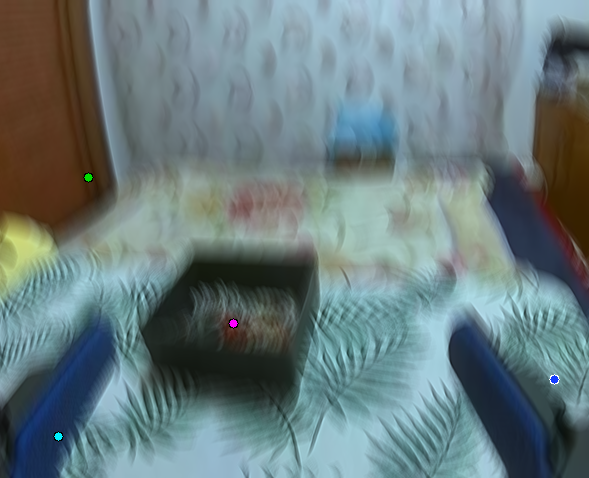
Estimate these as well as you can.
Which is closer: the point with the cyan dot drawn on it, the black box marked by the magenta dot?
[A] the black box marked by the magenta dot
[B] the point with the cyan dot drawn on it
[B] the point with the cyan dot drawn on it
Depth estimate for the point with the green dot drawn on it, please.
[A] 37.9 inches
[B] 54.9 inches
[B] 54.9 inches
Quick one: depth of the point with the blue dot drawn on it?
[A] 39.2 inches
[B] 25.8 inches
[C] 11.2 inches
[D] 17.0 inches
[C] 11.2 inches
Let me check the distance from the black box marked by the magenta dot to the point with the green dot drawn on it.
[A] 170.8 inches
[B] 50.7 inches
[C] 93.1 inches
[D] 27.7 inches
[B] 50.7 inches
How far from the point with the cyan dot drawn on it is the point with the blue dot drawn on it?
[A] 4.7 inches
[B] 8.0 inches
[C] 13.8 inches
[C] 13.8 inches
